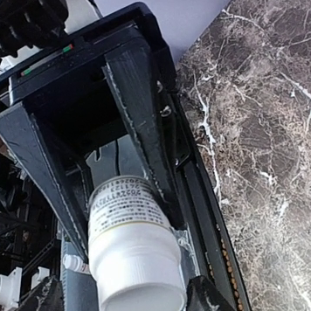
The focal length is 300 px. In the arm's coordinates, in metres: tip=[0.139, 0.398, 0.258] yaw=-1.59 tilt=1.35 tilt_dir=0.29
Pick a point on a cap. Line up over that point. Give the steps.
Cap: pixel (140, 296)
Spot straight below the gripper: (124, 290)
Error right in the image ≈ 0.012 m
Error up in the image ≈ -0.005 m
Image right, in the arm's axes = (cos(yaw), sin(yaw)) = (cos(-1.59), sin(-1.59)) = (-0.019, -1.000)
Image up, in the arm's axes = (-sin(yaw), cos(yaw)) = (1.000, -0.019)
Move = error right · image right + error up · image up = 0.012 · (-0.019, -1.000) + (-0.005) · (1.000, -0.019) = (-0.005, -0.012) m
Goal = tip + move = (0.139, 0.398) + (-0.005, -0.012) = (0.134, 0.386) m
Length of the move = √((-0.005)² + (-0.012)²) = 0.013 m
Lined up already (within 0.02 m)? 0.013 < 0.02, so yes
